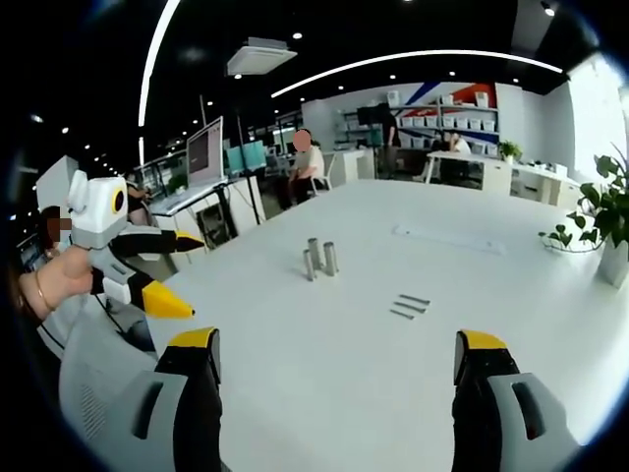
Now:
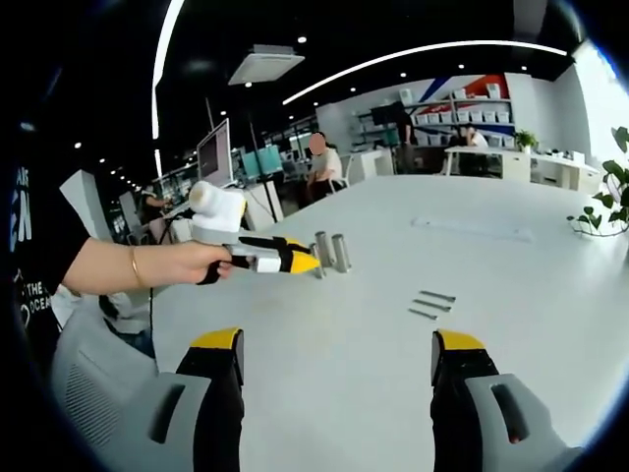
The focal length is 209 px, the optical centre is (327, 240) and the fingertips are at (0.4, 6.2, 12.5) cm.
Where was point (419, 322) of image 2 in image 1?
[399, 322]
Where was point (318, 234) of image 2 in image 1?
[311, 240]
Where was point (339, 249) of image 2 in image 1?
[329, 255]
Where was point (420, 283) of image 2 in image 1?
[399, 288]
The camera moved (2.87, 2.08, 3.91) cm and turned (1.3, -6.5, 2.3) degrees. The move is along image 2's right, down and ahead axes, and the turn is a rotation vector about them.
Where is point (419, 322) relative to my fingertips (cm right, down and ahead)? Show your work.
In image 1: (399, 322)
Lens distortion: too large to triangulate
Depth by eye ≈ 22.0 cm
Right of the camera ≈ 11.0 cm
Down from the camera ≈ 9.8 cm
From the fingertips = (right, down, depth) − fingertips = (11.0, 9.8, 22.0) − (0.4, 6.2, 12.5) = (10.6, 3.6, 9.5) cm
Would closing now pinch that exact spot? no
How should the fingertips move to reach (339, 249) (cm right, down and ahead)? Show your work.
In image 1: (329, 255)
Lens distortion: small
Corrected for the turn = (329, 255) rotated by (-1.3, 6.5, -2.3) degrees = (354, 259)
Disparity in x = 354 − 339 = 15 px
Pixels from centre = 354 − 327 = 27 px
Depth = (focal length × move right − pixels from centre × move ahead) ÷ disparity = (209 × 2.87 − 27 × 3.91) ÷ 15 = (599.83 − 105.57) ÷ 15 = 494.26 ÷ 15 = 33.0 cm
Right of the camera = (x − centre x) × depth ÷ focal length = (339 − 327) × 33.0 ÷ 209 = 1.9 cm
Down from the camera = (y − centre y) × depth ÷ focal length = (249 − 240) × 33.0 ÷ 209 = 1.4 cm
From the fingertips = (right, down, depth) − fingertips = (1.9, 1.4, 33.0) − (0.4, 6.2, 12.5) = (1.5, -4.8, 20.5) cm
Would closing now pinch that exact spot? no
